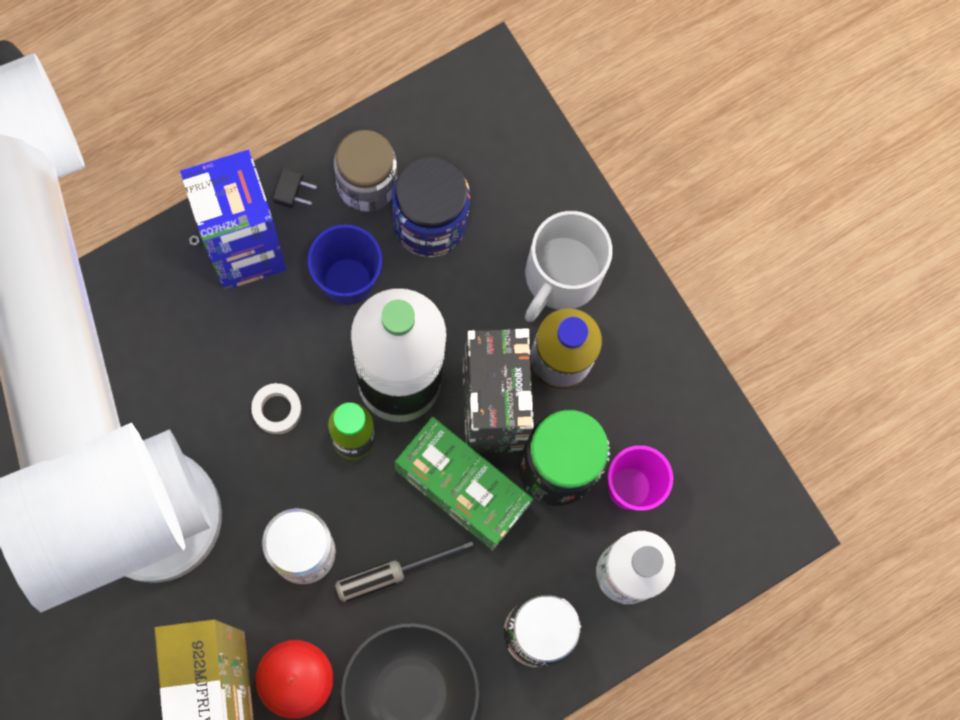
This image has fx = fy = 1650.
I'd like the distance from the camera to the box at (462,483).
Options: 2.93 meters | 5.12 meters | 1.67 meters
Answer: 1.67 meters
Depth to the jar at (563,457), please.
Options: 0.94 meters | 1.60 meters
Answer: 1.60 meters
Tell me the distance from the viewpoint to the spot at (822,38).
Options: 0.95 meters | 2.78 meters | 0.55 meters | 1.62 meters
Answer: 2.78 meters
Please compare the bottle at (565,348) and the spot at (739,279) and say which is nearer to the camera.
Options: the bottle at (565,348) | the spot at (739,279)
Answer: the bottle at (565,348)
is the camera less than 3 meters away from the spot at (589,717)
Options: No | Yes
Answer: Yes
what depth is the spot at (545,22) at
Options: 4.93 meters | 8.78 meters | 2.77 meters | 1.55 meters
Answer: 2.77 meters
